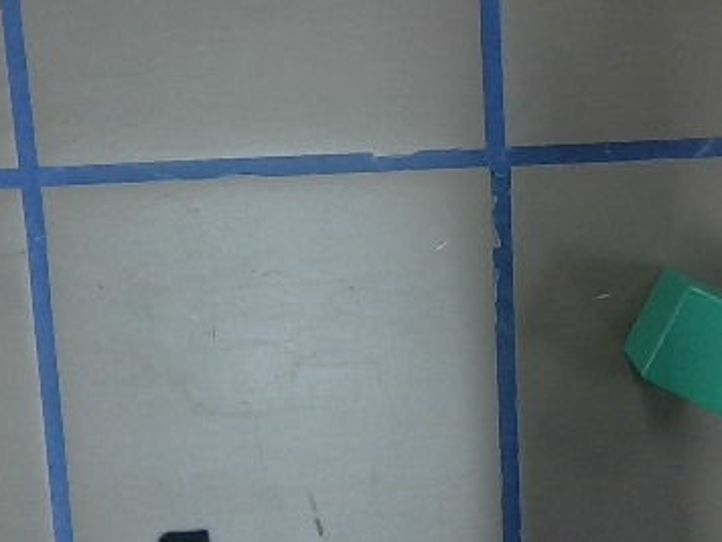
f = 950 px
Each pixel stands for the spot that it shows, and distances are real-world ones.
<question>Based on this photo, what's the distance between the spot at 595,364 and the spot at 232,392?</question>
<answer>The 3D distance between the spot at 595,364 and the spot at 232,392 comes to 19.2 cm.</answer>
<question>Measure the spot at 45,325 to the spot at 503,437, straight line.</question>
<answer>Going straight from the spot at 45,325 to the spot at 503,437 covers 24.9 cm.</answer>
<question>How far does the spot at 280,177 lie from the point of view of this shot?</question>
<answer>By my estimate, the spot at 280,177 is 48.6 cm from the camera.</answer>
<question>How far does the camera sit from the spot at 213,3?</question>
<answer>The distance between the lens and the spot at 213,3 is 46.8 cm.</answer>
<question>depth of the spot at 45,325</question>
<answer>In this image, the depth of the spot at 45,325 is roughly 51.6 cm.</answer>
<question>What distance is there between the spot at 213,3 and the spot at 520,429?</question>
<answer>The segment joining the spot at 213,3 and the spot at 520,429 has a length of 27.0 cm.</answer>
